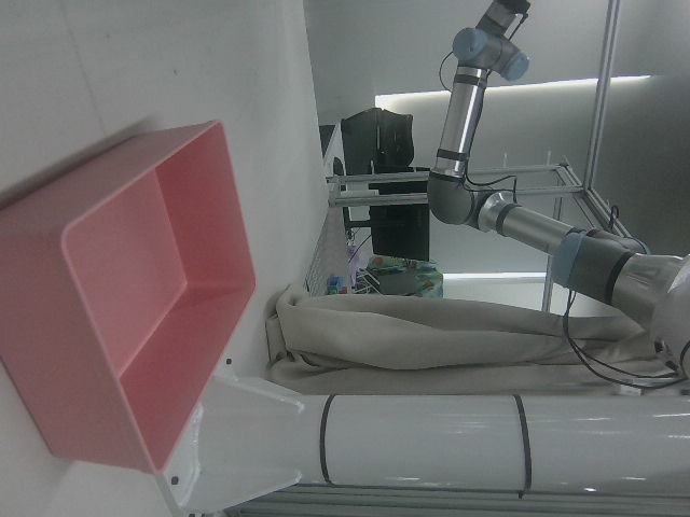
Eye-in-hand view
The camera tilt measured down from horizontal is 9°.
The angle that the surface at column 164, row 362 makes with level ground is 90°.
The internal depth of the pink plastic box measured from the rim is 98 millimetres.
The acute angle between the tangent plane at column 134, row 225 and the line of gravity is 89°.
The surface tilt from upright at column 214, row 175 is 1°.
